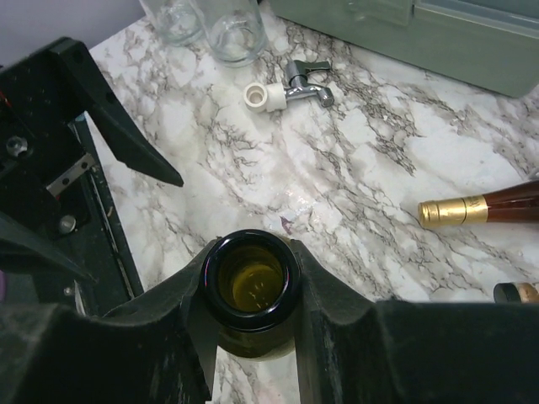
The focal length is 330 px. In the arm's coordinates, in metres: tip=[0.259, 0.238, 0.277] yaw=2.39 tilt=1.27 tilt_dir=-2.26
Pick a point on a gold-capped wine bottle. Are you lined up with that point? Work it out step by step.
Gold-capped wine bottle: at (515, 204)
Spot straight below the gripper: (259, 247)
Gap right in the picture ≈ 0.212 m
Gap up in the picture ≈ 0.084 m
Picture right, in the arm's axes = (cos(yaw), sin(yaw)) = (cos(2.39), sin(2.39)) = (-0.731, 0.683)
Picture up, in the arm's axes = (-sin(yaw), cos(yaw)) = (-0.683, -0.731)
Move = gap right × picture right + gap up × picture up = 0.212 × (-0.731, 0.683) + 0.084 × (-0.683, -0.731) = (-0.212, 0.083) m
Goal = tip + move = (0.259, 0.238) + (-0.212, 0.083) = (0.047, 0.321) m
Distance to move = √((-0.212)² + 0.083²) = 0.228 m
Lined up (within 0.02 m)? 0.228 ≥ 0.02, so no
